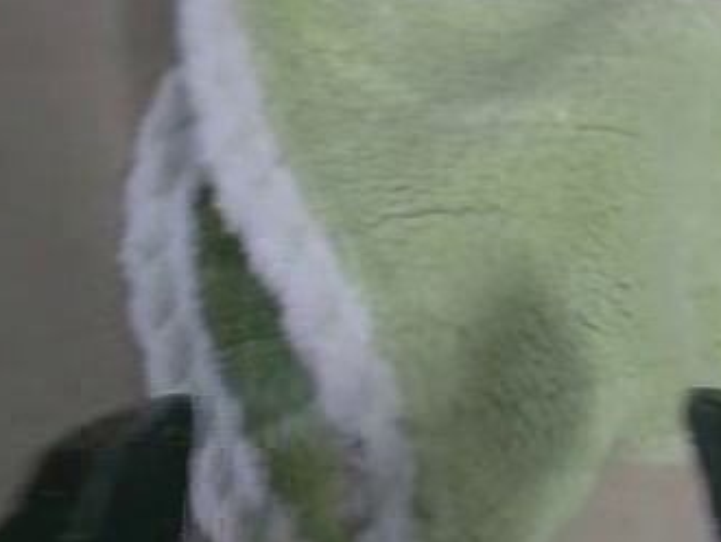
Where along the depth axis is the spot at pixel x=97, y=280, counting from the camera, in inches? around 4.4in
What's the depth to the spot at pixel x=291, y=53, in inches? around 4.8in
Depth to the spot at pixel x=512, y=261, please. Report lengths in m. around 0.124m
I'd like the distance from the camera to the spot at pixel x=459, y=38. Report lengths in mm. around 141mm
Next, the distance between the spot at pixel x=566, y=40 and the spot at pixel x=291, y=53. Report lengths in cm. around 5.3cm
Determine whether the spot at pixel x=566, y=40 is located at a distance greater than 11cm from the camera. yes
